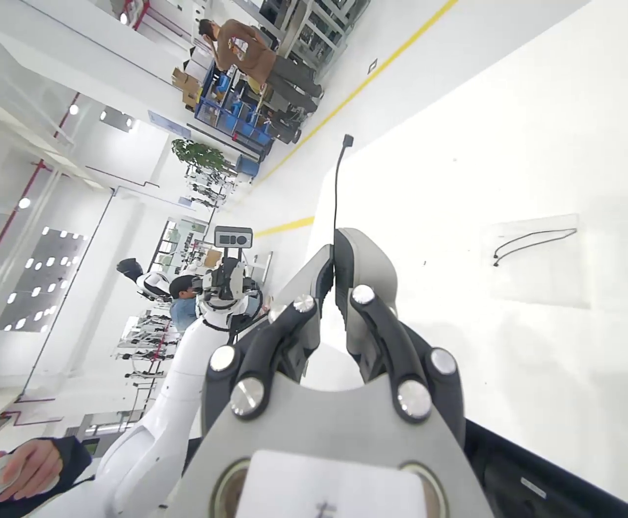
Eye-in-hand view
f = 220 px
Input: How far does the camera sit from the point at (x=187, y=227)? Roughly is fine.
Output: 6.0 meters
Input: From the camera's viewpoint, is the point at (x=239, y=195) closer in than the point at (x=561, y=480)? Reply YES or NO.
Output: NO
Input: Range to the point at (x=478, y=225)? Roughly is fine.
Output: 0.3 meters
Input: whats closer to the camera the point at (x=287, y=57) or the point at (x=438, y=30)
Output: The point at (x=438, y=30)
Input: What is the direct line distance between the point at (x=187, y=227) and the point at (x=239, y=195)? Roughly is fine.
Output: 1.7 meters
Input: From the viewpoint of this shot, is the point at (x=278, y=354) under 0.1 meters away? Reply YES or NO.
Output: YES
